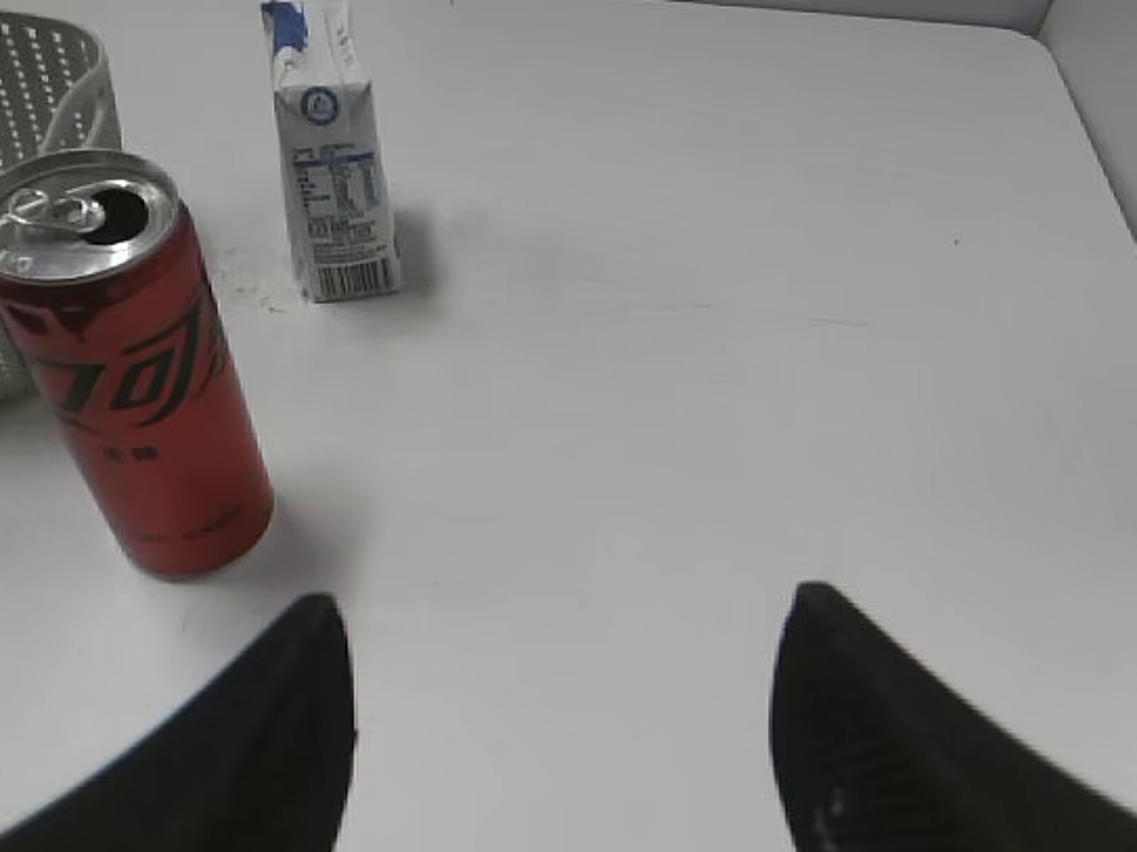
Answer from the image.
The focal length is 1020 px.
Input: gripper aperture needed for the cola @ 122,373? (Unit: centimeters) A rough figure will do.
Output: Roughly 5 centimeters.
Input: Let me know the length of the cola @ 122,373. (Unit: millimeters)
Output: Roughly 147 millimeters at its longest.
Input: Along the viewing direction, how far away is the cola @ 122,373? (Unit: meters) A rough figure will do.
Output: It's about 0.29 meters away.
